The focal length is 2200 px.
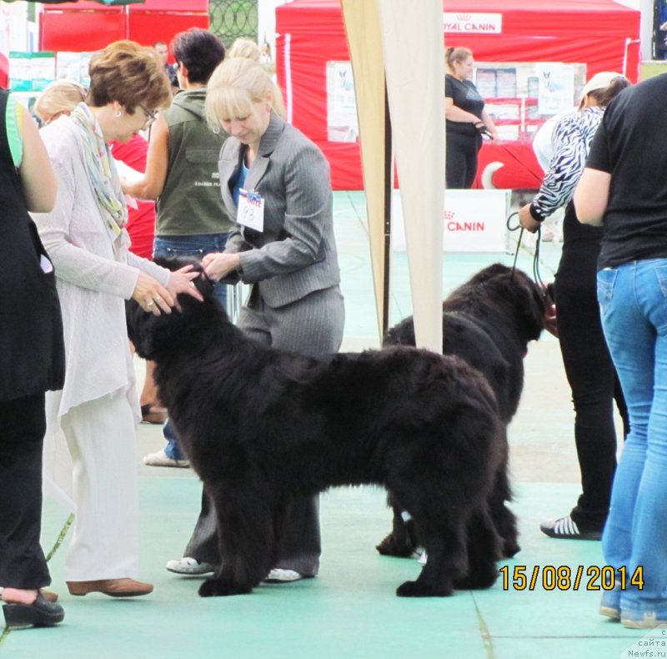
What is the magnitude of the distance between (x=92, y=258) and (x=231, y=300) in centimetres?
623

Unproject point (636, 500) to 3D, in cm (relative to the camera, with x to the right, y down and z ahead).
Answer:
(93, 53, 676)

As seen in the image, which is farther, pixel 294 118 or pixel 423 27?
pixel 294 118

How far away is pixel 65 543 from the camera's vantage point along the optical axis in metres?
9.26

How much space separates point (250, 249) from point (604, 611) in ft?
6.70

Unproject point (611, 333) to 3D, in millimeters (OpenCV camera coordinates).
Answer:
(859, 12, 6807)

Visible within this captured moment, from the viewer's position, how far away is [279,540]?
823cm

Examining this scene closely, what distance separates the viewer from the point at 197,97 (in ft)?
39.0

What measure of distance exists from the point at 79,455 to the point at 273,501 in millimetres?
739

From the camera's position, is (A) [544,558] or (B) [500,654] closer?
(B) [500,654]

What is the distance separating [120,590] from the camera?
25.4 feet

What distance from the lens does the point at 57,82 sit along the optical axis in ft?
38.1

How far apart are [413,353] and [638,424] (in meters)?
1.23

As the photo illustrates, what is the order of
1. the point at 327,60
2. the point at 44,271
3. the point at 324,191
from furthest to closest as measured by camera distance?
the point at 327,60, the point at 324,191, the point at 44,271

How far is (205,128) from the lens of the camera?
11847mm

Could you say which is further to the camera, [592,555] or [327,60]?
[327,60]

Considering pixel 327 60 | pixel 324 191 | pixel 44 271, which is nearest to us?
pixel 44 271

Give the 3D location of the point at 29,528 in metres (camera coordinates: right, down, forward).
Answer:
(-0.94, 0.62, 6.83)

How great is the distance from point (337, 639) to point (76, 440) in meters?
1.28

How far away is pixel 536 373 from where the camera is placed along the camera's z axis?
1608 centimetres

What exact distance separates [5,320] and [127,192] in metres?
5.67

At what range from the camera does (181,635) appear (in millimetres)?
7080

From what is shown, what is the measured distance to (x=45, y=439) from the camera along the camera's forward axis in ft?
26.7
